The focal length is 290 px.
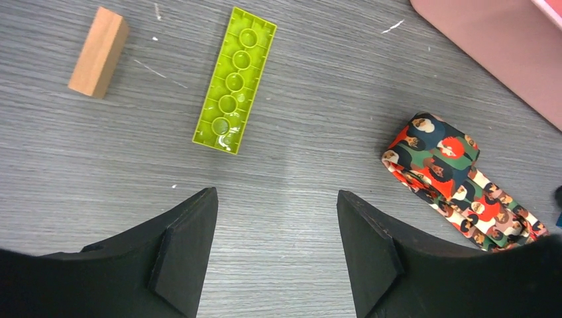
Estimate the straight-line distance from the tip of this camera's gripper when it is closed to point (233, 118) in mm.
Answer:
77

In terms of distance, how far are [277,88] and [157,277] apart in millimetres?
169

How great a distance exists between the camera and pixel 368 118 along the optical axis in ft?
0.81

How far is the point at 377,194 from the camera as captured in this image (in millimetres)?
258

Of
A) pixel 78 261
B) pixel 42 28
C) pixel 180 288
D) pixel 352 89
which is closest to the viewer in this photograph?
pixel 78 261

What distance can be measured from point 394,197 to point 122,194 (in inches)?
8.84

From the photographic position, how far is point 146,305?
0.07 m

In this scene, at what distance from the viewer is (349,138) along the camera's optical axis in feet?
0.80

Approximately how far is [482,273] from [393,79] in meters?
0.23

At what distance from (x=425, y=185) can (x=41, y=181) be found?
0.28 m

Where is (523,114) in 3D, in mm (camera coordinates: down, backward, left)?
(-48, -300, -257)

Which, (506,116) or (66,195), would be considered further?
(506,116)

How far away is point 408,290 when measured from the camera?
69 millimetres

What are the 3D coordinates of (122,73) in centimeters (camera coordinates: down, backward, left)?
(-5.7, -18.9, 10.5)

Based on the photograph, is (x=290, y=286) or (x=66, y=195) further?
(x=290, y=286)

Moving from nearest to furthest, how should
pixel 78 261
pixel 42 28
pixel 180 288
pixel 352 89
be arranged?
pixel 78 261
pixel 180 288
pixel 42 28
pixel 352 89

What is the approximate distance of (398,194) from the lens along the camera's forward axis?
26.4 cm

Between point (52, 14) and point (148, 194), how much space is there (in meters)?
0.13

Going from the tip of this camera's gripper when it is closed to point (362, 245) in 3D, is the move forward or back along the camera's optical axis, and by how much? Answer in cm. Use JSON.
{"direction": "back", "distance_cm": 4.4}

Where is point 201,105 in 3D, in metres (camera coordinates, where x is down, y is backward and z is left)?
(-0.039, -0.205, 0.057)

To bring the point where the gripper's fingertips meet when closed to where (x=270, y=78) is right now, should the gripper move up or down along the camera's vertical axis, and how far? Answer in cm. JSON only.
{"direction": "up", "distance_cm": 8.0}

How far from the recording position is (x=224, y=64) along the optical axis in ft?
0.64

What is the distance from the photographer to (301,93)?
226 millimetres

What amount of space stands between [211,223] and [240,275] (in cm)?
10.9

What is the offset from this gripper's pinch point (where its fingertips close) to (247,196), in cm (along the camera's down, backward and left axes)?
(1.0, -7.4, 2.3)

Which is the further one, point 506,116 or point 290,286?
point 506,116

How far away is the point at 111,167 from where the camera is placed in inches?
7.59
